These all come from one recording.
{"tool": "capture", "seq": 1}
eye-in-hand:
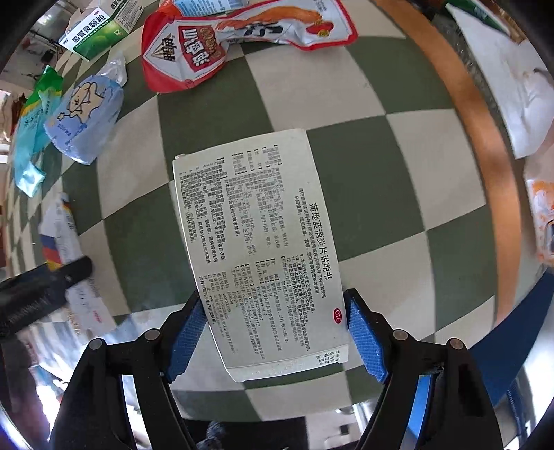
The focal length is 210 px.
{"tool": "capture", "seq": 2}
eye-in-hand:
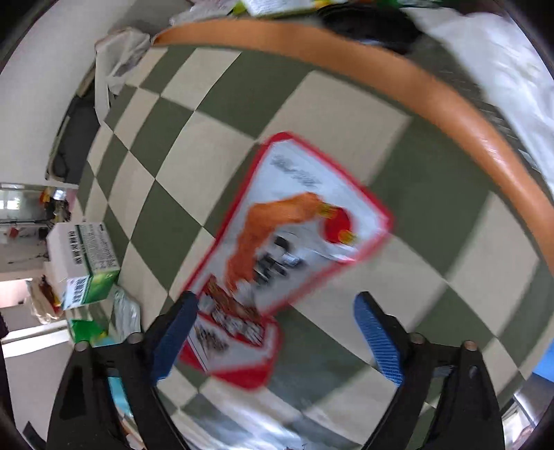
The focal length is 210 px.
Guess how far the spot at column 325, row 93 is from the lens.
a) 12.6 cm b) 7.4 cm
a
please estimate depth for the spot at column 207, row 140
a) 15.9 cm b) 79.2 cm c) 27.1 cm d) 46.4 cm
a
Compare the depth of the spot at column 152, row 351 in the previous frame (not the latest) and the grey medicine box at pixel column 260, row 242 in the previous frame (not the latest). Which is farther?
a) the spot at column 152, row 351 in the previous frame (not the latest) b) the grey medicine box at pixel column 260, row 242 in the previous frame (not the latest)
b
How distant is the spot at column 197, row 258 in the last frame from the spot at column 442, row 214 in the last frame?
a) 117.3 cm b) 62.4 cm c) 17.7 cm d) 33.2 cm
c
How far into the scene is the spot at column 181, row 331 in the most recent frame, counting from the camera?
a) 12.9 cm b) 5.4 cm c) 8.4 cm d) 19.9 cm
c
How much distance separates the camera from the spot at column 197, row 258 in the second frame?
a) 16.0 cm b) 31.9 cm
a
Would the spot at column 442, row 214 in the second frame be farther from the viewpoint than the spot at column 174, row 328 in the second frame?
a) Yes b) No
a
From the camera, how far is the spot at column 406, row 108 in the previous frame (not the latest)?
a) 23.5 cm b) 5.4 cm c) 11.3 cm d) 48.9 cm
c
